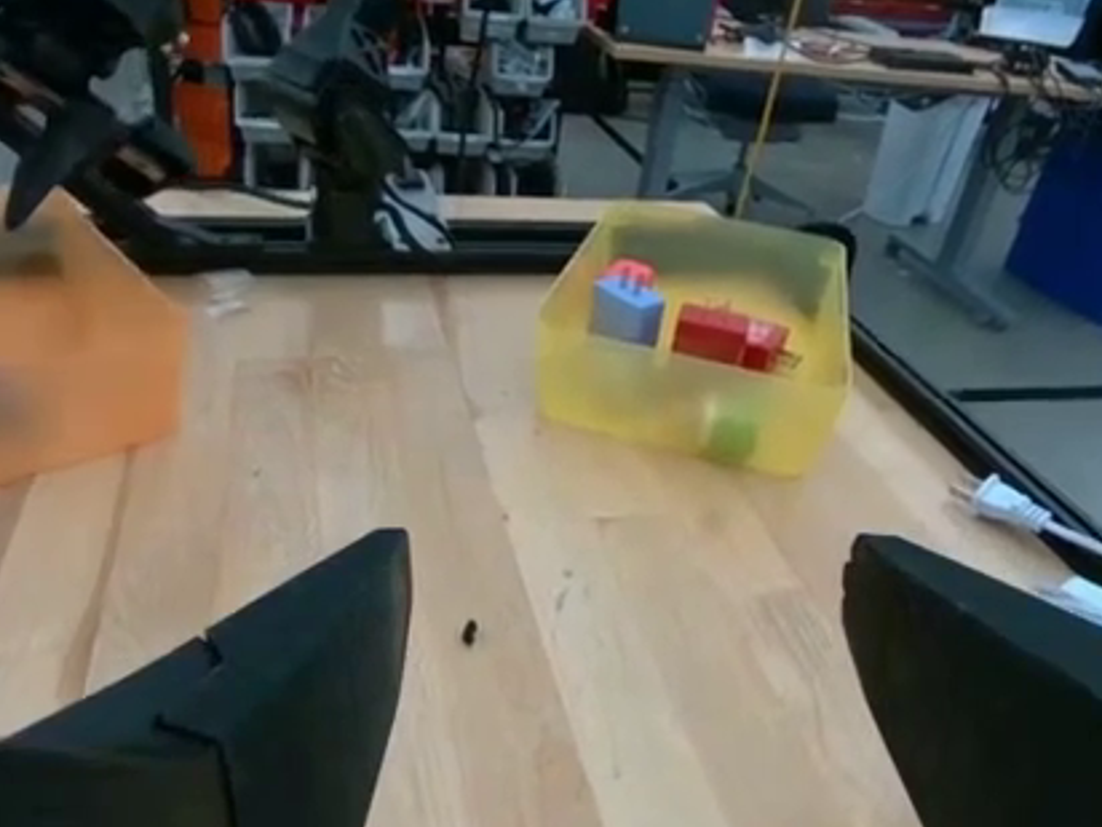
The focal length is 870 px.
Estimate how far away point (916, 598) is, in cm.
8.6
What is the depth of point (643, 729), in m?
0.349
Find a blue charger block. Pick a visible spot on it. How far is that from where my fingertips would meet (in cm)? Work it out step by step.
Where the fingertips would meet: at (623, 560), depth: about 10.9 cm
Blue charger block: at (627, 314), depth: about 56.6 cm
Ahead = object depth - fingertip depth = 56.6 - 10.9 = 45.7 cm
Right of the fingertips: about 4.7 cm
Down from the fingertips: about -8.3 cm
Straight-line distance = sqrt(ahead^2 + right^2 + down^2) = sqrt(45.7^2 + 4.7^2 + (-8.3)^2) = 46.7 cm
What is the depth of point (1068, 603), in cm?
39.5
